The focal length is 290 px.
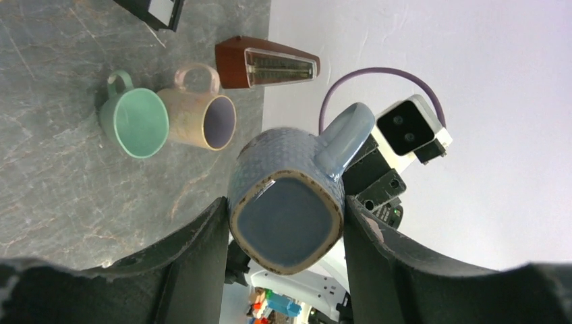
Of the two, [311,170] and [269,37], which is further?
[269,37]

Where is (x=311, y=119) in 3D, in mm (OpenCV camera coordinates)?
(58, -118, 800)

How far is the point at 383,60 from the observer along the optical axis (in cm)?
70.2

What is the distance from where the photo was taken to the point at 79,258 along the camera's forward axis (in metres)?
0.409

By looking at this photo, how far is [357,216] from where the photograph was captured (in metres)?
0.109

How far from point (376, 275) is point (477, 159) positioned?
71.6 cm

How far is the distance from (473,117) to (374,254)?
0.703 meters

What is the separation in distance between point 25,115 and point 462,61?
30.21 inches

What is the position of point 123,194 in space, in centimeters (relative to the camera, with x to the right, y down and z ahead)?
(-26.3, 4.9, 45.3)

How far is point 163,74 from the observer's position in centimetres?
47.7

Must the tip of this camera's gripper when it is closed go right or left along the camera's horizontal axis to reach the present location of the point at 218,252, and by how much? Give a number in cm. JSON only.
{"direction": "left", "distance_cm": 2.5}

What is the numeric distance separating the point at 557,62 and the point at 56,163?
880mm

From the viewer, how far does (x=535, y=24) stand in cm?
58.1

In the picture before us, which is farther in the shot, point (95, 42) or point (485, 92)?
point (485, 92)

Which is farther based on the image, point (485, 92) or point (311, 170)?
point (485, 92)

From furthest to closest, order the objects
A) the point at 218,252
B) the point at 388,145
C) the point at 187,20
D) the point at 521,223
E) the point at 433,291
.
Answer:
the point at 521,223 > the point at 187,20 > the point at 388,145 > the point at 218,252 > the point at 433,291

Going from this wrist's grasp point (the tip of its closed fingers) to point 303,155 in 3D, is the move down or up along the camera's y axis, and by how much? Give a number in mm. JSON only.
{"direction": "up", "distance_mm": 22}

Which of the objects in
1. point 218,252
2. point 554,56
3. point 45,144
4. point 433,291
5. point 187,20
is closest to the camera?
point 433,291

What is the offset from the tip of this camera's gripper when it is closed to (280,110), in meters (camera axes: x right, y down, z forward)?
(-0.026, -0.167, 0.677)

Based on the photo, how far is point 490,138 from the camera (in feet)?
2.138

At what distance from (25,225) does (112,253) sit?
141 millimetres

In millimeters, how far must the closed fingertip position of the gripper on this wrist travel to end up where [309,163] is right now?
33

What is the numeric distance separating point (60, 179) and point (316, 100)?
58.4 centimetres

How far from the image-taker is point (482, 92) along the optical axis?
0.639 m

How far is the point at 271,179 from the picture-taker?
0.116 meters

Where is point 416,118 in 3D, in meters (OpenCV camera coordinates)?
(0.109, -0.039, 0.252)

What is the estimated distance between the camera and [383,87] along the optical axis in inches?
28.18
